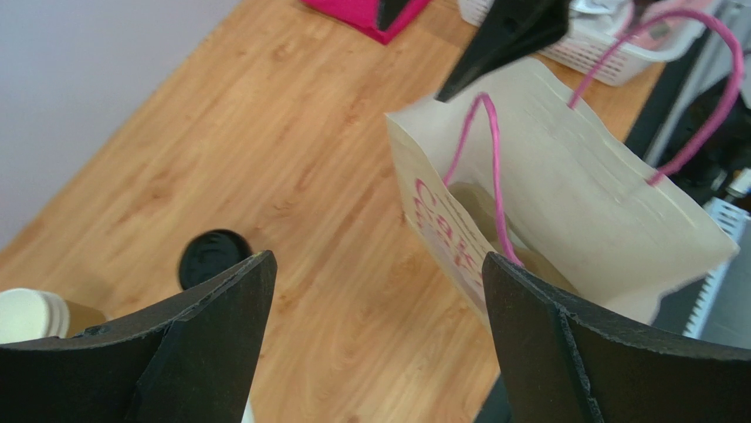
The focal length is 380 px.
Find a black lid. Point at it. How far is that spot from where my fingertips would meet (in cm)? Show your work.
Where the fingertips would meet: pixel (378, 263), depth ≈ 14.9 cm
Black lid: pixel (217, 250), depth ≈ 43.5 cm
Forward = object depth - fingertip depth = 43.5 - 14.9 = 28.6 cm
Right of the fingertips ≈ -18.6 cm
Down from the fingertips ≈ 2.2 cm
Straight-line distance = √(forward² + right² + down²) = √(28.6² + (-18.6)² + 2.2²) = 34.2 cm
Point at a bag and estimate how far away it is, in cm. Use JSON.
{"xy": [619, 237], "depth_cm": 29.0}
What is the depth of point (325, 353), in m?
0.481
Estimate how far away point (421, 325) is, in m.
0.481
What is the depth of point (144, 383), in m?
0.067
